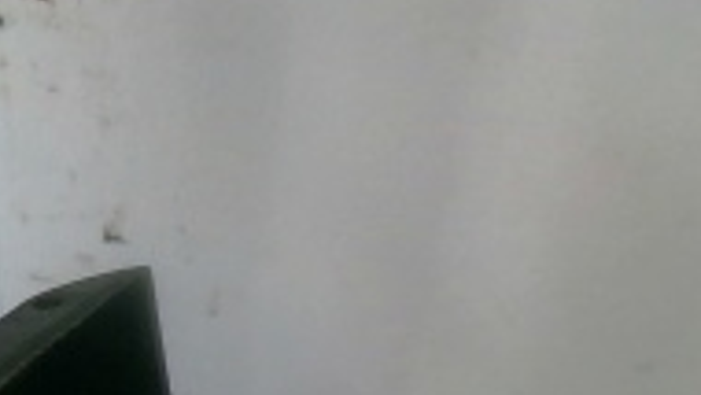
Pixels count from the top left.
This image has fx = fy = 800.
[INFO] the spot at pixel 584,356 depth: 28 centimeters.
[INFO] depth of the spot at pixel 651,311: 28 centimeters.
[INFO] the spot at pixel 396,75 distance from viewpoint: 27 centimeters.
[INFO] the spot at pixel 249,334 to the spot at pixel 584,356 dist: 12 centimeters.
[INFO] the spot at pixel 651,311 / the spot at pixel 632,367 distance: 2 centimeters.
